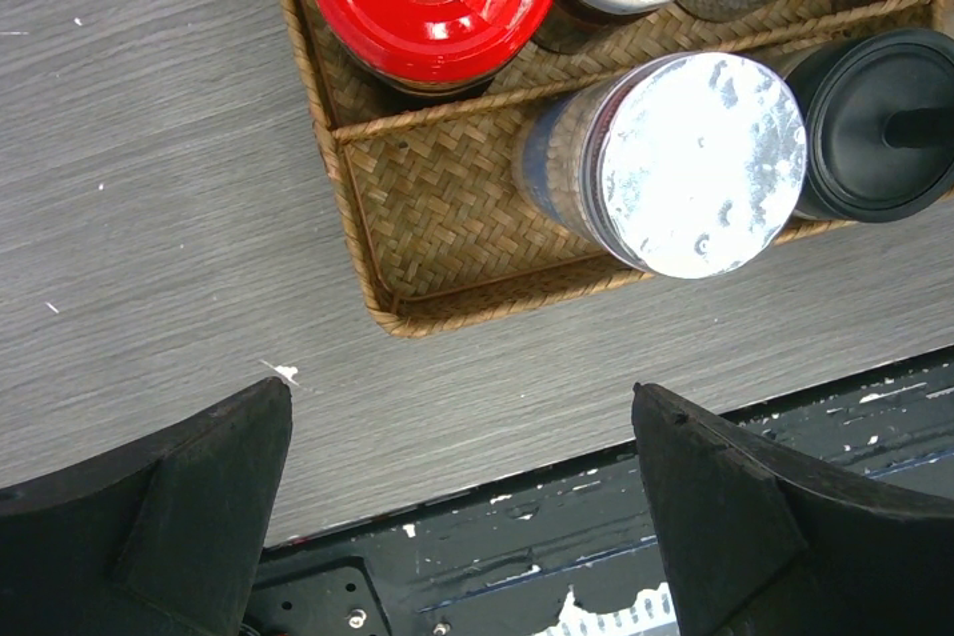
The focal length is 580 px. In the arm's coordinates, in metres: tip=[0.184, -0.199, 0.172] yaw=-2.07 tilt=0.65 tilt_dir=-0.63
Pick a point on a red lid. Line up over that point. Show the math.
Red lid: pixel (428, 40)
Where the gripper would land: (440, 303)
Gap right in the picture ~ -0.006 m
Gap up in the picture ~ 0.088 m
Picture right, in the arm's axes = (cos(yaw), sin(yaw)) = (cos(-2.07), sin(-2.07)) = (-0.479, -0.878)
Picture up, in the arm's axes = (-sin(yaw), cos(yaw)) = (0.878, -0.479)
Move = gap right * picture right + gap up * picture up = -0.006 * (-0.479, -0.878) + 0.088 * (0.878, -0.479) = (0.080, -0.037) m
Target = tip + move = (0.184, -0.199) + (0.080, -0.037) = (0.264, -0.236) m
Distance to move = sqrt(0.080**2 + (-0.037)**2) = 0.088 m
Already lined up (within 0.02 m)? 0.088 >= 0.02, so no
